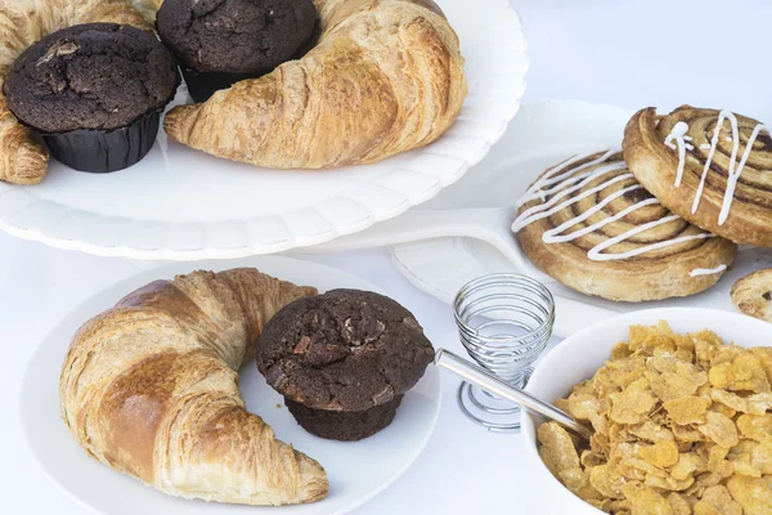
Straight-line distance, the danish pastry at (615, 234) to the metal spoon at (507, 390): 0.16 metres.
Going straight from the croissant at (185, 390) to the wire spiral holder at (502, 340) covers 0.14 metres.
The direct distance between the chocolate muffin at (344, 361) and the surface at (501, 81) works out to 0.19 metres.
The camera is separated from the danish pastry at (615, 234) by 0.80 metres.
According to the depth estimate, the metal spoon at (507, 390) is 0.66 metres from the camera.
